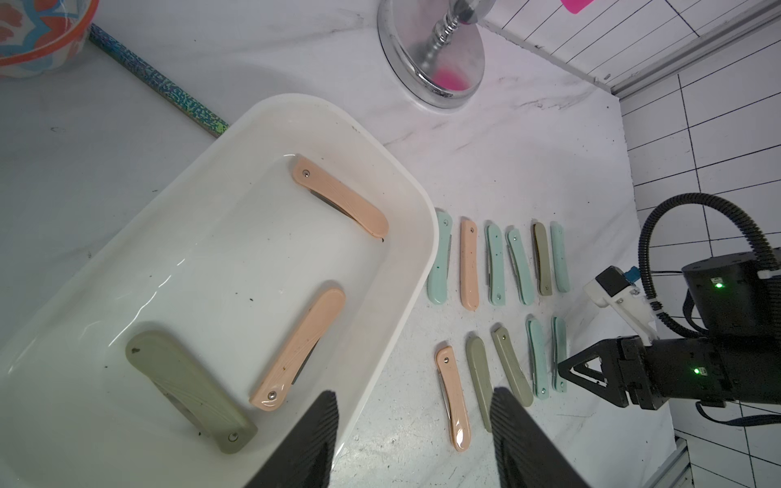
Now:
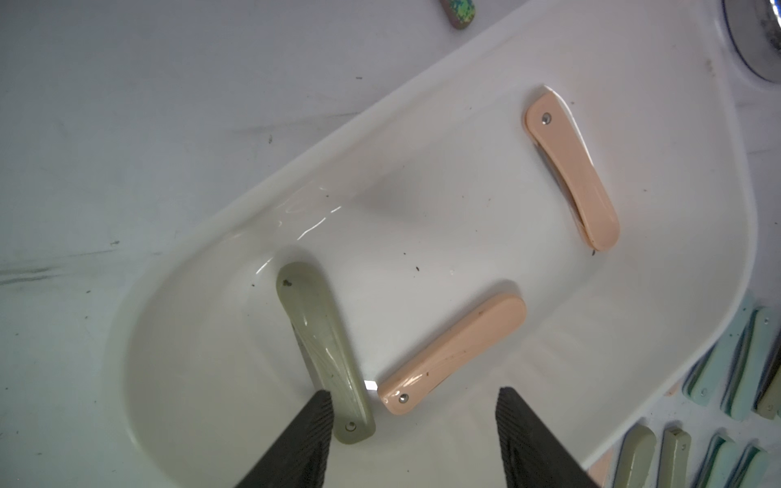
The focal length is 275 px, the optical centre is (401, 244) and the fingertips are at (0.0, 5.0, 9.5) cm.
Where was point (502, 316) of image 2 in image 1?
[326, 305]
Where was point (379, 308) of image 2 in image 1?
[228, 339]
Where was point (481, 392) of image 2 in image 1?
[336, 363]
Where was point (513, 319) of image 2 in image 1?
[335, 304]
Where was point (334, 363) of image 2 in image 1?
[200, 394]
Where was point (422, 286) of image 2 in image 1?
[259, 310]
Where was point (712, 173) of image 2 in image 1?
[396, 176]
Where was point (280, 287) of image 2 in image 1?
[130, 357]
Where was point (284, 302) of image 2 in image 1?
[139, 367]
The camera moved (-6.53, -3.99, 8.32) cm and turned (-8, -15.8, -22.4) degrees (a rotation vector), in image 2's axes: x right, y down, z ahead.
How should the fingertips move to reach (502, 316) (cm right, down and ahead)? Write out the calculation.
Match in image 1: (326, 305)
Lens distortion: small
With the camera's turn undone = (326, 305) rotated by (8, 15.8, 22.4) degrees = (393, 248)
Disparity in x = 393 - 502 = -109 px
Pixels from centre = 393 - 401 = -8 px
Depth = (focal length · move right - pixels from centre · move ahead) / disparity = (275 · (-6.53) - (-8) · 8.32) / (-109) = (-1795.75 - (-66.56)) / (-109) = -1729.19 / (-109) = 15.9 cm
Right of the camera ≈ 5.8 cm
Down from the camera ≈ 3.9 cm
From the fingertips = (right, down, depth) - fingertips = (5.8, 3.9, 15.9) - (0.0, 5.0, 9.5) = (5.8, -1.1, 6.4) cm
Between the fingers? no
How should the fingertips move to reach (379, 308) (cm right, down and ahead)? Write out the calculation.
Match in image 1: (228, 339)
Lens distortion: small
With the camera's turn undone = (228, 339) rotated by (8, 15.8, 22.4) degrees = (309, 241)
Disparity in x = 309 - 379 = -70 px
Pixels from centre = 309 - 401 = -92 px
Depth = (focal length · move right - pixels from centre · move ahead) / disparity = (275 · (-6.53) - (-92) · 8.32) / (-70) = (-1795.75 - (-765.44)) / (-70) = -1030.31 / (-70) = 14.7 cm
Right of the camera ≈ -1.2 cm
Down from the camera ≈ 3.2 cm
From the fingertips = (right, down, depth) - fingertips = (-1.2, 3.2, 14.7) - (0.0, 5.0, 9.5) = (-1.2, -1.8, 5.2) cm
Between the fingers? no
